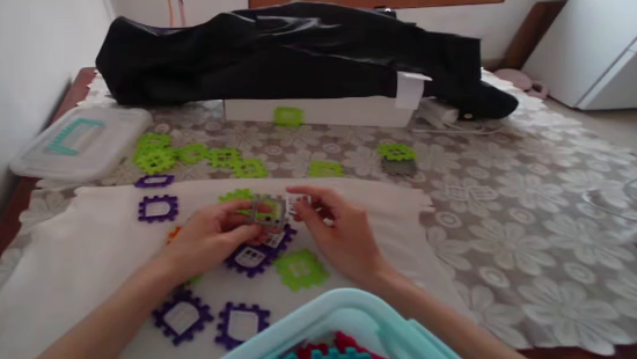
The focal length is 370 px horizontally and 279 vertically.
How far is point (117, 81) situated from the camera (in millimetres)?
614

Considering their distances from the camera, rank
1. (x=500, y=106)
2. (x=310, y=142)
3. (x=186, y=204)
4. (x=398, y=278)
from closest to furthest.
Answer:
(x=398, y=278) → (x=186, y=204) → (x=310, y=142) → (x=500, y=106)

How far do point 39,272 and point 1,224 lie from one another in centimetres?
14.7

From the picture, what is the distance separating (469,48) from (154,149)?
58.9cm

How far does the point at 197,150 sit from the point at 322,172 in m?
0.217

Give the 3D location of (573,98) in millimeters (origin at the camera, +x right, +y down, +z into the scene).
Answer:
(1489, -665, 2510)

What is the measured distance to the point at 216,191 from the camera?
0.541 metres

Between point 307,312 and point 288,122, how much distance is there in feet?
1.539

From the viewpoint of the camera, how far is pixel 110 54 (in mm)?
594

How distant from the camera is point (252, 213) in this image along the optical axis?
46.3cm

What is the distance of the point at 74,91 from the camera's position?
0.732 metres

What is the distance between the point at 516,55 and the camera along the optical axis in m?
2.852

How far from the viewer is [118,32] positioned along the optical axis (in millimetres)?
581

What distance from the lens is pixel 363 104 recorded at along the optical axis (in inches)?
26.72

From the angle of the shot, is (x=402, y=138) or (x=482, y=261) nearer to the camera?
(x=482, y=261)

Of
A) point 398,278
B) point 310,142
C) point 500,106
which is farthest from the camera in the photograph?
point 500,106

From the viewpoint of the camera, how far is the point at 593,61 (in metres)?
2.250

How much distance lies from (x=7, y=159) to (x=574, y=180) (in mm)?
911

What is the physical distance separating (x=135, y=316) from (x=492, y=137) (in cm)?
68.1

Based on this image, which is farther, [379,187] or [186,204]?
[379,187]

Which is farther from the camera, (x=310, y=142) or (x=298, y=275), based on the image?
(x=310, y=142)

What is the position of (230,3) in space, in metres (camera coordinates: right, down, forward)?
(-0.395, -1.116, 1.556)

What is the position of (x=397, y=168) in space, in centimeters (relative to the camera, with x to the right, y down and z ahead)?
(12.3, -2.7, 64.6)
